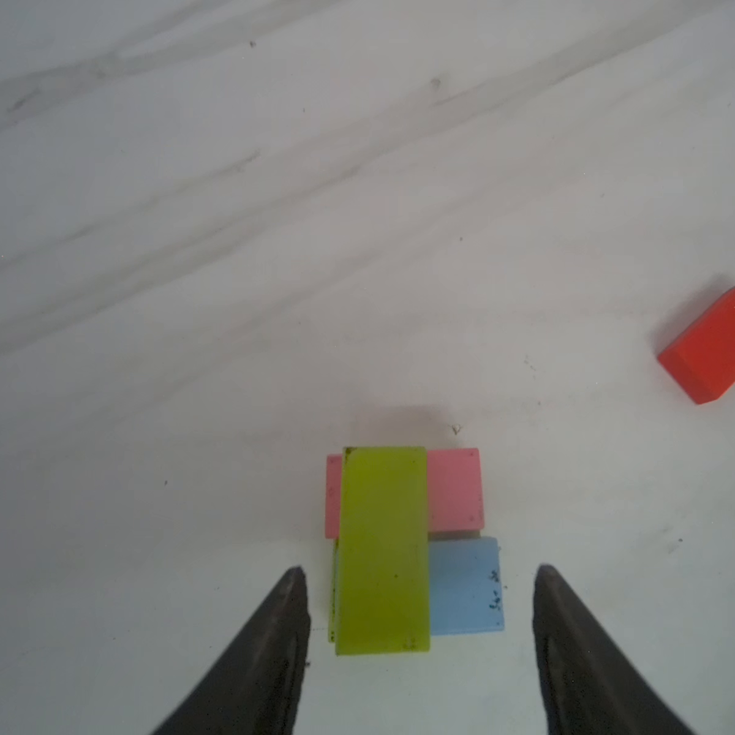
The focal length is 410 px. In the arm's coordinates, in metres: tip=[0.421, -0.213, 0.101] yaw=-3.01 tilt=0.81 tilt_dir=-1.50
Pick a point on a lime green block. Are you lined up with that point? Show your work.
Lime green block: pixel (381, 577)
Where the gripper would land if it went straight down: (408, 569)
Offset right in the image: about -0.009 m
Offset up in the image: about -0.003 m
Image right, in the arm's axes = (cos(yaw), sin(yaw)) = (cos(-3.01), sin(-3.01)) = (-0.991, -0.131)
Image up, in the arm's axes = (-sin(yaw), cos(yaw)) = (0.131, -0.991)
Move = offset right * image right + offset up * image up = -0.009 * (-0.991, -0.131) + (-0.003) * (0.131, -0.991) = (0.009, 0.004) m
New position = tip + move = (0.421, -0.213) + (0.009, 0.004) = (0.430, -0.209) m
Length of the move = sqrt(0.009^2 + 0.004^2) = 0.010 m
Lined up (within 0.02 m)? 0.010 < 0.02, so yes
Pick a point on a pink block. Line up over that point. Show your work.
Pink block: pixel (454, 465)
Where the gripper would land if it went straight down: (408, 569)
Offset right in the image: about 0.018 m
Offset up in the image: about 0.033 m
Image right, in the arm's axes = (cos(yaw), sin(yaw)) = (cos(-3.01), sin(-3.01)) = (-0.991, -0.131)
Image up, in the arm's axes = (-sin(yaw), cos(yaw)) = (0.131, -0.991)
Move = offset right * image right + offset up * image up = 0.018 * (-0.991, -0.131) + 0.033 * (0.131, -0.991) = (-0.014, -0.035) m
New position = tip + move = (0.421, -0.213) + (-0.014, -0.035) = (0.407, -0.248) m
Length of the move = sqrt((-0.014)^2 + (-0.035)^2) = 0.038 m
Already lined up (within 0.02 m)? 0.038 >= 0.02, so no
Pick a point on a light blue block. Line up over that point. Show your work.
Light blue block: pixel (462, 562)
Where the gripper would land if it went straight down: (408, 569)
Offset right in the image: about 0.021 m
Offset up in the image: about 0.000 m
Image right, in the arm's axes = (cos(yaw), sin(yaw)) = (cos(-3.01), sin(-3.01)) = (-0.991, -0.131)
Image up, in the arm's axes = (-sin(yaw), cos(yaw)) = (0.131, -0.991)
Move = offset right * image right + offset up * image up = 0.021 * (-0.991, -0.131) + 0.000 * (0.131, -0.991) = (-0.021, -0.003) m
New position = tip + move = (0.421, -0.213) + (-0.021, -0.003) = (0.400, -0.216) m
Length of the move = sqrt((-0.021)^2 + (-0.003)^2) = 0.021 m
Already lined up (within 0.02 m)? 0.021 >= 0.02, so no
